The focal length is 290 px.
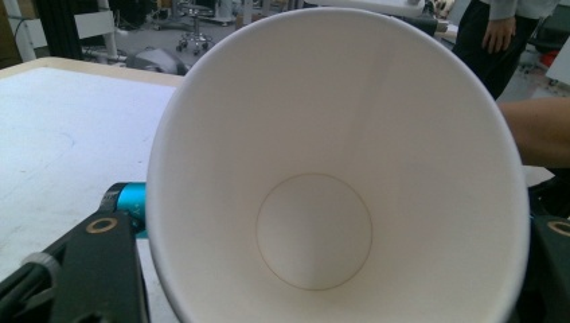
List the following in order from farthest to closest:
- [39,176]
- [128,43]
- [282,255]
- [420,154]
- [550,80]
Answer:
[550,80], [128,43], [39,176], [282,255], [420,154]

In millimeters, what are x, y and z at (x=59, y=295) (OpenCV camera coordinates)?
(-38, 22, 49)

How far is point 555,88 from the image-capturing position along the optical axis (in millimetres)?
3725

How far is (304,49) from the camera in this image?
3.23 inches

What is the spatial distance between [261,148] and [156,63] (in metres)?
1.891

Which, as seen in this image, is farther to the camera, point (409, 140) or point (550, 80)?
point (550, 80)

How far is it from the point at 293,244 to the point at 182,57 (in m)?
2.874

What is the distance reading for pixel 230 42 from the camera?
0.074m

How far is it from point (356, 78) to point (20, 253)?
256mm

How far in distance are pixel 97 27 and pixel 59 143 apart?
2.266 m

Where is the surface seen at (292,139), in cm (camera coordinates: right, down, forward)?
(0.2, -0.8, 9.9)

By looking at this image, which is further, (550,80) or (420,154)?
(550,80)

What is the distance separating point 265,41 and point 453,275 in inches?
2.94

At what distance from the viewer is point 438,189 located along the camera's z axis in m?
0.079

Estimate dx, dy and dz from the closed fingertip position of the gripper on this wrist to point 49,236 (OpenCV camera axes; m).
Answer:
(-0.189, 0.049, 0.107)

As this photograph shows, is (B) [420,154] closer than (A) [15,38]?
Yes

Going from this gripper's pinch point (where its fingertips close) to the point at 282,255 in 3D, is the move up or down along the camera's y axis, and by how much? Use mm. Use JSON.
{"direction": "down", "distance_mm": 28}

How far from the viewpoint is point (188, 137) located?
0.236ft

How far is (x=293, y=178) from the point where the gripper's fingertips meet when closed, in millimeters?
7

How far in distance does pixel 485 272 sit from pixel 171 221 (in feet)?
0.224

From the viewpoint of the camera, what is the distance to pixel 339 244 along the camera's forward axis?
4.34 inches

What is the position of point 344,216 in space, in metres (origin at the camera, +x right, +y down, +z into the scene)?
(0.023, 0.021, 0.111)

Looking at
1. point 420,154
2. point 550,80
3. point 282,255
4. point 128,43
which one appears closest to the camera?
point 420,154

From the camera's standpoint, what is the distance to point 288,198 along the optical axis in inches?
4.49

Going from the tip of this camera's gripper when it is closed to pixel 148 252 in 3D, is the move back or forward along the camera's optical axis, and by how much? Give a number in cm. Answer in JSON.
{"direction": "forward", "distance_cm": 10.7}

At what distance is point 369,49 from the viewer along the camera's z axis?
0.267ft

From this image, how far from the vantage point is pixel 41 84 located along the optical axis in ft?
1.443
